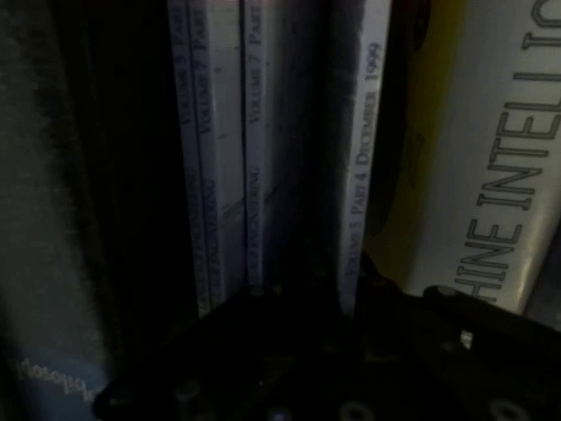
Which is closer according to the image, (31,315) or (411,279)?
(31,315)

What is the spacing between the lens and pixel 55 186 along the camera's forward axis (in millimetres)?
73

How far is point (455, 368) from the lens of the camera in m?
0.084

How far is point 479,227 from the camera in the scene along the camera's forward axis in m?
0.140

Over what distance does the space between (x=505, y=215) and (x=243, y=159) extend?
3.51 inches

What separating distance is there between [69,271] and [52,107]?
3.5cm

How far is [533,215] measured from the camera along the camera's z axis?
0.135 metres

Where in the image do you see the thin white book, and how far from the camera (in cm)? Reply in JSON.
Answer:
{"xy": [362, 152], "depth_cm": 10.2}

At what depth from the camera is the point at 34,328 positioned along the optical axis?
0.094 meters

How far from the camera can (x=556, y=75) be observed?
0.117m

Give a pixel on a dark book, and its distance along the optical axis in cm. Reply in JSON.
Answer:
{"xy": [14, 175], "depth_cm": 7.4}

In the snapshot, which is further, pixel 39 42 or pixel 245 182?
pixel 245 182

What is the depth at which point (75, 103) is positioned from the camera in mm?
69

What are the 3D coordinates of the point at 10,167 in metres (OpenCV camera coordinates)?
(-0.052, -0.008, 0.073)

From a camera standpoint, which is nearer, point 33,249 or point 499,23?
point 33,249

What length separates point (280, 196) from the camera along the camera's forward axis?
0.125 metres

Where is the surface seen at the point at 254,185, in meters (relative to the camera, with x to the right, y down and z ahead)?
(-0.007, -0.007, 0.111)

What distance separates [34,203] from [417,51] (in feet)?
0.405

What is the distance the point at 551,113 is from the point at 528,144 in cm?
1.0
